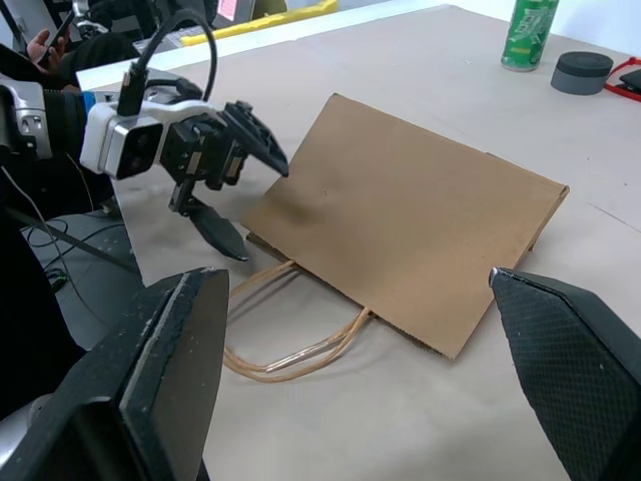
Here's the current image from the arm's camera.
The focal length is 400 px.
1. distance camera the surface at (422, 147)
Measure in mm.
That's 317 millimeters.
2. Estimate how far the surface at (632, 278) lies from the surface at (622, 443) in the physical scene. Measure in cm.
Just about 29.9 centimeters.
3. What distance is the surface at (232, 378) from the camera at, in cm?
About 26.3 centimeters.
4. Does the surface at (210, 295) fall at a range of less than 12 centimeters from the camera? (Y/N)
Y.
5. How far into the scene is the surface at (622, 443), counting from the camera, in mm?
The camera is 61 millimeters from the surface at (622, 443).
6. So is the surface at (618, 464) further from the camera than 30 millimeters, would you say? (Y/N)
Y.
